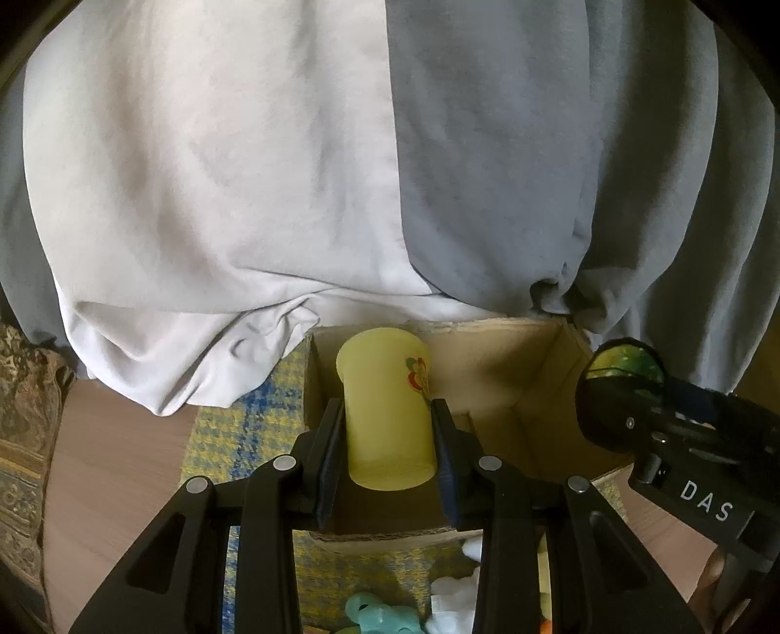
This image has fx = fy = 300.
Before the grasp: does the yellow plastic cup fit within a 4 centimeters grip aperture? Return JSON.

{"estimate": true}

